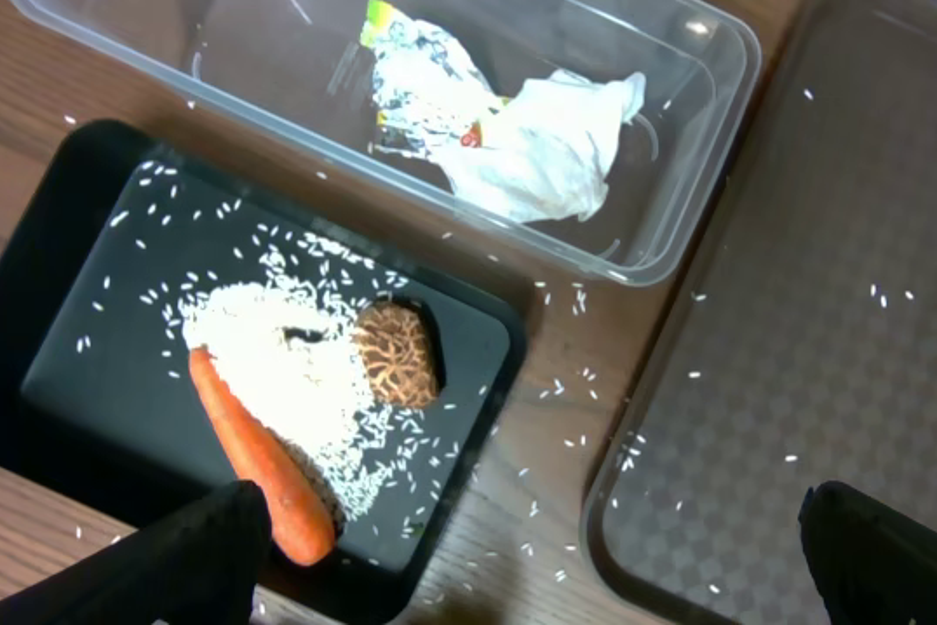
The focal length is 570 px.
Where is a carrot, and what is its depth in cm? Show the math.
Location: (263, 465)
Edges: (191, 351), (321, 557)
Apparent size = √((321 - 191)² + (557 - 351)²) = 244 px
True size ≈ 14.2 cm
Depth = focal length · true size / apparent size = 570 · 14.2 / 244 = 33.2 cm
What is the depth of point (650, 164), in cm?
33.8
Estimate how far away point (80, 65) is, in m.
0.340
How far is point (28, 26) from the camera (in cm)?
34.0
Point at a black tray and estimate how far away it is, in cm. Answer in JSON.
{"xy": [96, 427], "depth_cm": 32.9}
